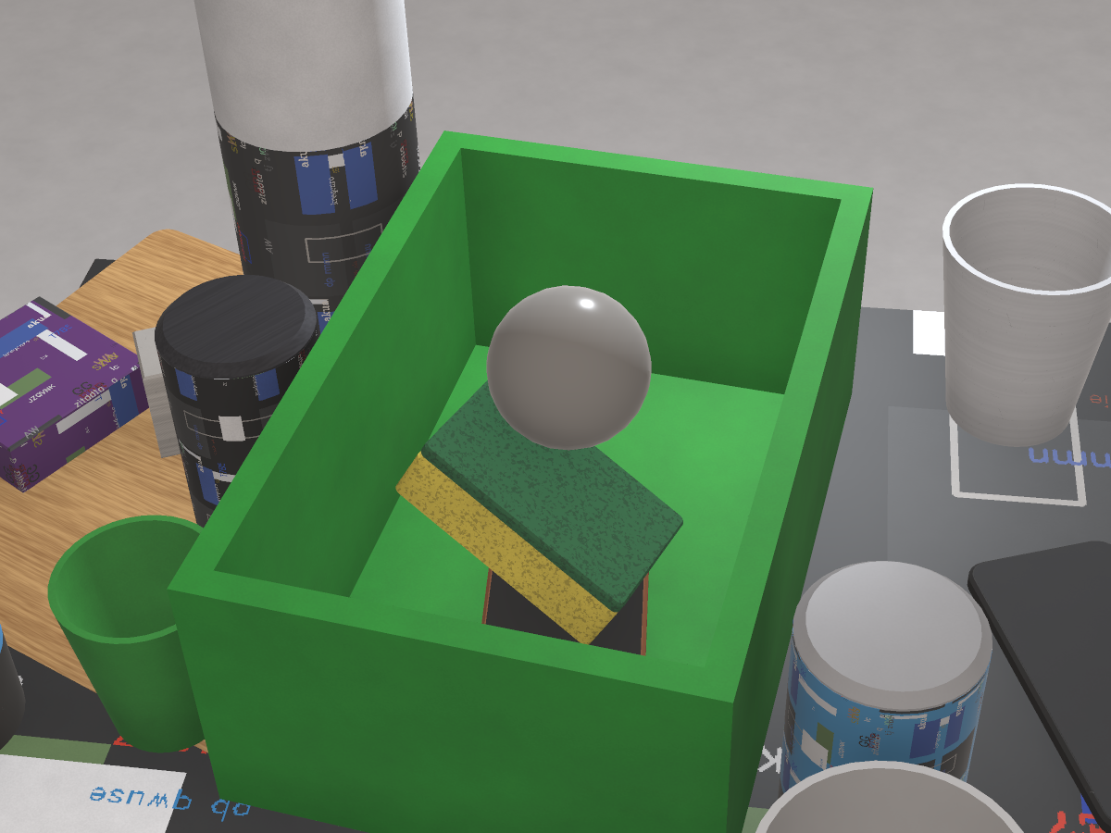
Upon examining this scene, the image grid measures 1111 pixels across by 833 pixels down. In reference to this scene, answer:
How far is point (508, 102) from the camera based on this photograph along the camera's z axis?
103.35 inches

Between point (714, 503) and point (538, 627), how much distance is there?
0.11 metres

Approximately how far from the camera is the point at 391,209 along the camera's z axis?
2.629 ft

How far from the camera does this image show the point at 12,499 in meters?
0.83

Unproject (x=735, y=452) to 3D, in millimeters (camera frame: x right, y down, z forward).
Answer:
(84, 17, 839)

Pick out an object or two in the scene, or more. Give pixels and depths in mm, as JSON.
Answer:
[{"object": "box", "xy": [59, 391], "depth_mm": 848}, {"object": "cup", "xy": [1018, 331], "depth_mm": 785}]

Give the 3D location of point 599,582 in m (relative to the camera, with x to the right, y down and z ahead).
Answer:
(0.017, 0.066, 0.711)

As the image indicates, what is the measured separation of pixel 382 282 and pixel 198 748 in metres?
0.20

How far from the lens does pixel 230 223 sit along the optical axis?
7.929ft

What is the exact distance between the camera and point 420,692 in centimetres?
62.2

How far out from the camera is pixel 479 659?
60.1 centimetres

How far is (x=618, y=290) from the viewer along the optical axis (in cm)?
85.5

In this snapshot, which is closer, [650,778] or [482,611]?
[650,778]

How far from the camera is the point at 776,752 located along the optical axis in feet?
2.34

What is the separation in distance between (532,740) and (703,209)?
28.9 centimetres

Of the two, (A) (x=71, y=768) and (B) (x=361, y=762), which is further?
(A) (x=71, y=768)

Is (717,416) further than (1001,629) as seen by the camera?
Yes

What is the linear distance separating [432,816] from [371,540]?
0.526 feet
